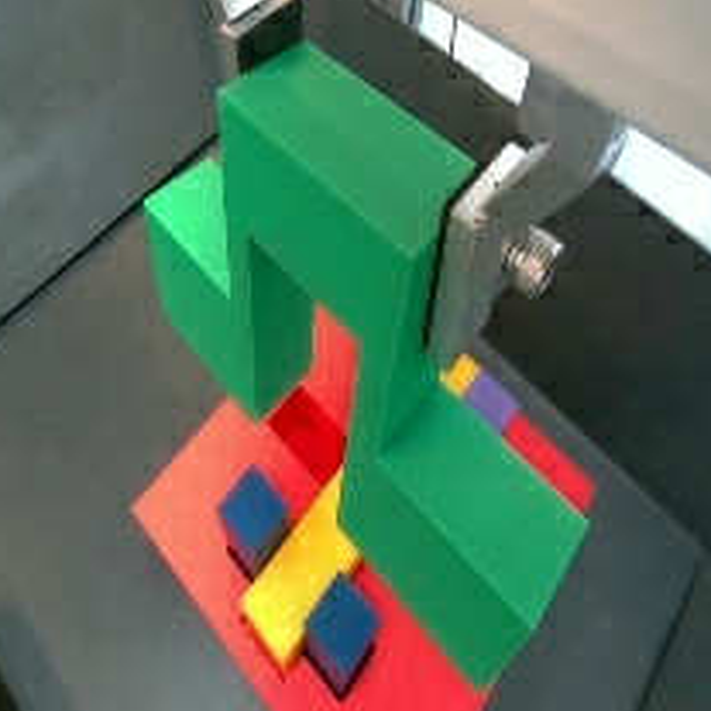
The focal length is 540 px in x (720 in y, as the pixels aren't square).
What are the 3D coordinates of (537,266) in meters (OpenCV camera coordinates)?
(0.036, -0.013, 0.109)

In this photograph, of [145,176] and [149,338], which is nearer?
[149,338]

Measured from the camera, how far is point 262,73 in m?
0.137

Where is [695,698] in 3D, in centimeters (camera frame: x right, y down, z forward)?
(22.2, 16.8, 36.0)

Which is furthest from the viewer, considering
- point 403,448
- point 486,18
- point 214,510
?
point 214,510

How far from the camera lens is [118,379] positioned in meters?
0.452

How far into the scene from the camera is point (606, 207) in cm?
37.9

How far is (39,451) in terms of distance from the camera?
1.384 ft

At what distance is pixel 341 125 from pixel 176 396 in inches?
14.21

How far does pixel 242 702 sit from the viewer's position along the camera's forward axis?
1.190ft

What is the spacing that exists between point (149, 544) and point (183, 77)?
0.358m

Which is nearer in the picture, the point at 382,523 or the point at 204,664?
the point at 382,523

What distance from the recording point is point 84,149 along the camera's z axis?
1.624 ft

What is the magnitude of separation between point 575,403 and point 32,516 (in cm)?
44.2

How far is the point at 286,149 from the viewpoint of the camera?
12.2cm

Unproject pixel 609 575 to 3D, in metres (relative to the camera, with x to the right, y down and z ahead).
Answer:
(0.193, 0.125, 0.415)

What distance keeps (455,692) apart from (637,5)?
32.1 centimetres

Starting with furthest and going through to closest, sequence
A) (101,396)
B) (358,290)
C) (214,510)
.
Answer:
(101,396)
(214,510)
(358,290)

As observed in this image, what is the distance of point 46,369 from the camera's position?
17.77 inches

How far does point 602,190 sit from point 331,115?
30.7cm

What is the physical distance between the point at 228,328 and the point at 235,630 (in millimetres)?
204

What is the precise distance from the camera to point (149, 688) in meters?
0.361

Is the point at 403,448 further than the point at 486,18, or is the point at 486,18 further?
the point at 403,448
